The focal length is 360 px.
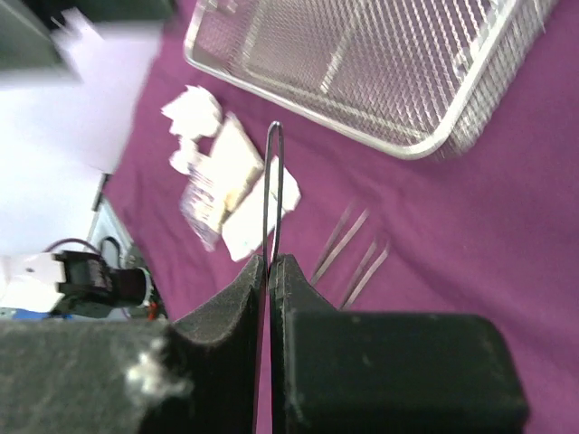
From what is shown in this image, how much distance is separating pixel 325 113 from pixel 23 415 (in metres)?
0.358

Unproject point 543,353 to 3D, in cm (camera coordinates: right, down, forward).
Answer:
(16.0, 8.4, 22.2)

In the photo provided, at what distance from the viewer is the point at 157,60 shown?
2.111 feet

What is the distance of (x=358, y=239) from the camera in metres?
0.320

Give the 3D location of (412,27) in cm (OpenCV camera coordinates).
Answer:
(10.5, -16.4, 30.1)

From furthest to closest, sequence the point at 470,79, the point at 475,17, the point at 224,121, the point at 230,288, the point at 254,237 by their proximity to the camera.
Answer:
the point at 224,121 → the point at 254,237 → the point at 475,17 → the point at 470,79 → the point at 230,288

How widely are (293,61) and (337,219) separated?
188mm

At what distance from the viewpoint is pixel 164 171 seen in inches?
22.98

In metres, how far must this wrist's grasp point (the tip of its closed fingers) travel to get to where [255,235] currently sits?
0.262

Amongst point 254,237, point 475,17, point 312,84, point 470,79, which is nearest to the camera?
point 470,79

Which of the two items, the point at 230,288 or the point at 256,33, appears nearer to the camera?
the point at 230,288

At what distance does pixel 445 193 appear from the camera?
10.73 inches

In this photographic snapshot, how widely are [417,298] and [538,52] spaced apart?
19.3 cm

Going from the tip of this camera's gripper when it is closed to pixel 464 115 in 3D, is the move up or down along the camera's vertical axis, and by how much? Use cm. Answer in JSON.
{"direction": "up", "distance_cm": 8.1}

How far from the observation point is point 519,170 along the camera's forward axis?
9.47 inches

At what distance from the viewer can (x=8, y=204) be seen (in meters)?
0.679

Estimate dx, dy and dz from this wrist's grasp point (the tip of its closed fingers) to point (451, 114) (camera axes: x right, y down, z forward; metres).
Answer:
(0.103, -0.079, 0.059)

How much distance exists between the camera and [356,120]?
331 millimetres

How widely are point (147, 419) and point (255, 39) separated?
47.8 cm

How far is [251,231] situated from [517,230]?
0.874 ft

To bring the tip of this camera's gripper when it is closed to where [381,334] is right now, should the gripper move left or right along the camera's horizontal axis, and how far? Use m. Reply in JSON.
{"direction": "right", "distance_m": 0.016}

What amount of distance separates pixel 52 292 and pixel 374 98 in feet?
1.458

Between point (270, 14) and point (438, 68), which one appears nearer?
point (438, 68)

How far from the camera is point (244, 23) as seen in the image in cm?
44.4

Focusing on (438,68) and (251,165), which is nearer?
(438,68)

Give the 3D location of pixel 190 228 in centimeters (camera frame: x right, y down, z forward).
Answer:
(-14.4, 1.1, 51.2)

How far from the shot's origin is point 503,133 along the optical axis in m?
0.249
